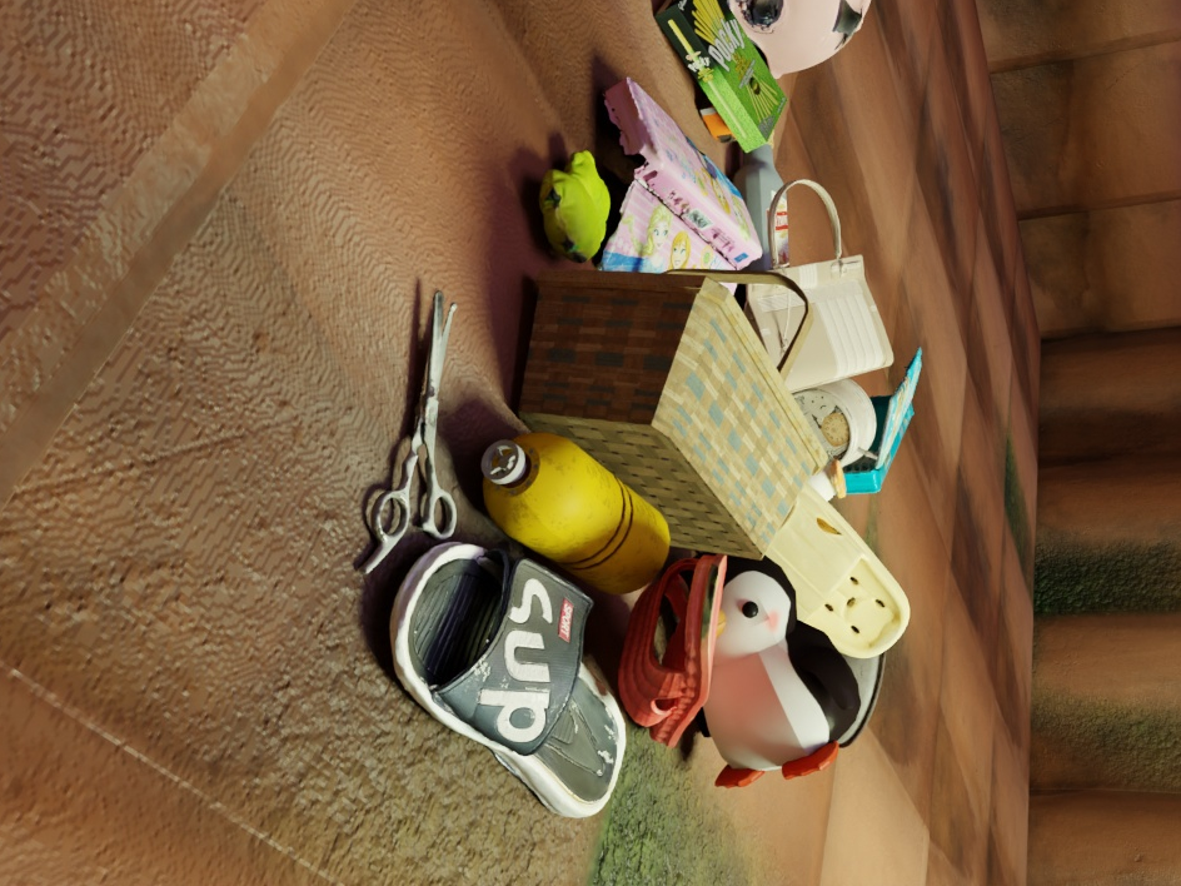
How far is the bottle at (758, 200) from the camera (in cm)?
115.5
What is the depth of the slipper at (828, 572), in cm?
103.2
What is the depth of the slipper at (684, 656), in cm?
80.4
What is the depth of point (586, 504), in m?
0.701
